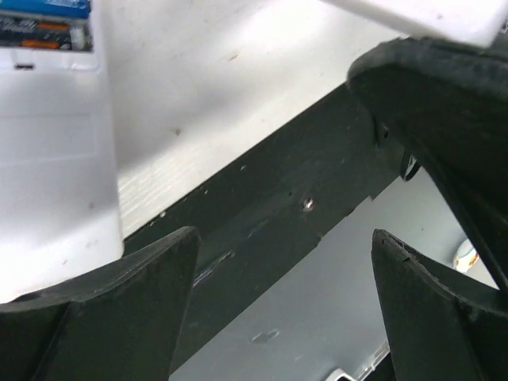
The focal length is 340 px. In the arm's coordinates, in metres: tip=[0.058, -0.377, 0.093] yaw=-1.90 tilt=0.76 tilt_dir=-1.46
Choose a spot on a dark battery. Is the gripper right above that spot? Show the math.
Dark battery: at (0, 29)
Spot straight below the gripper: (198, 163)
Gap right in the image ~ -0.065 m
Gap up in the image ~ 0.080 m
Image right, in the arm's axes = (cos(yaw), sin(yaw)) = (cos(-1.90), sin(-1.90)) = (-0.323, -0.946)
Image up, in the arm's axes = (-sin(yaw), cos(yaw)) = (0.946, -0.323)
Move = gap right * image right + gap up * image up = -0.065 * (-0.323, -0.946) + 0.080 * (0.946, -0.323) = (0.097, 0.036) m
New position = tip + move = (0.058, -0.377) + (0.097, 0.036) = (0.155, -0.341) m
Distance to move = sqrt(0.097**2 + 0.036**2) = 0.103 m
Lined up (within 0.02 m)? 0.103 >= 0.02, so no
